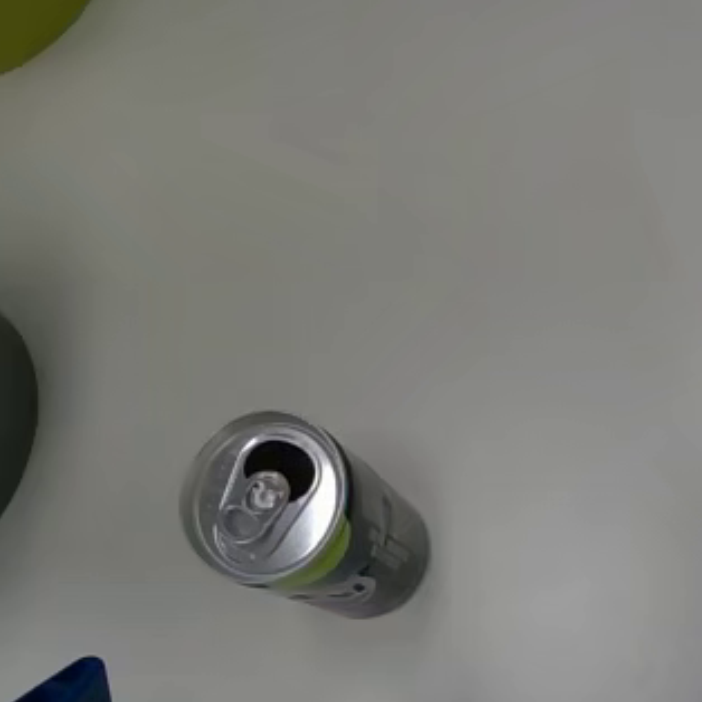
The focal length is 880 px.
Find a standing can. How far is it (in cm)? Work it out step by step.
Position in the image: (296, 515)
Opposite edges: (282, 596), (334, 439)
Apparent size = sqrt((334 - 282)**2 + (596 - 439)**2) = 165 px
True size ~ 4.9 cm
Distance from the camera = focal length * true size / apparent size = 880 * 4.9 / 165 = 26.1 cm
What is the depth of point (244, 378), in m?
0.387
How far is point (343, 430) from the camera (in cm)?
37.0
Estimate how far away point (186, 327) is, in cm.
40.2
